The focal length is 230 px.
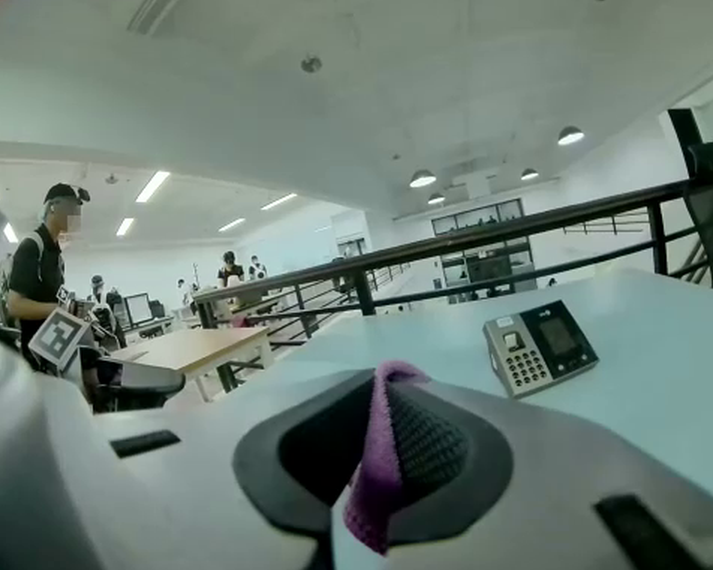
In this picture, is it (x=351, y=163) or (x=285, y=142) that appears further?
(x=351, y=163)

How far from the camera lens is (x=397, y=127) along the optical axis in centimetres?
343.8

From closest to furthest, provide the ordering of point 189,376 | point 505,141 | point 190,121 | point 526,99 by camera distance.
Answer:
1. point 189,376
2. point 190,121
3. point 526,99
4. point 505,141

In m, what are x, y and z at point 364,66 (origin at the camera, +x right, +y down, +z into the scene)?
(0.042, -2.810, 2.134)

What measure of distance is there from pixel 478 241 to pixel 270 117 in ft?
9.95

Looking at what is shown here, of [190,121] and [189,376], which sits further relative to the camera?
[190,121]

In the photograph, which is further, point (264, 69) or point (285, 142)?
point (285, 142)

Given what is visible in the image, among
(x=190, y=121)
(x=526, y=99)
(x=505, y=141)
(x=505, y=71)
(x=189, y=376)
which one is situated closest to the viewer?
(x=189, y=376)

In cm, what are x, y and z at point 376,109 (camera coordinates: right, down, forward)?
(27.6, -278.9, 296.2)

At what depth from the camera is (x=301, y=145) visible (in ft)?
9.67

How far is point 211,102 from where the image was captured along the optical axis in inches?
69.66

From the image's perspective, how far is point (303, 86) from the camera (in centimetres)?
231.4

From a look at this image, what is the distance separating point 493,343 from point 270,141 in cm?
323.4

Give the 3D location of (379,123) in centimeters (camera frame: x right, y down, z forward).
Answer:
(35.7, -276.9, 327.5)

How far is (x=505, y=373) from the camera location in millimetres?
287

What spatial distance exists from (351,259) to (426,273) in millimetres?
6502

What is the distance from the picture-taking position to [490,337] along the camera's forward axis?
0.33m

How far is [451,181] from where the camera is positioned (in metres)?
5.40

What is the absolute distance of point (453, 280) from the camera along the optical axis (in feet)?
22.75

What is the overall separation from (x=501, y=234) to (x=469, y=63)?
330.0 cm

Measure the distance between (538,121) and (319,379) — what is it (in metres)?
5.58

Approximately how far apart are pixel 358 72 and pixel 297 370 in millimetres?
3424

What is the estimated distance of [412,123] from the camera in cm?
333.8
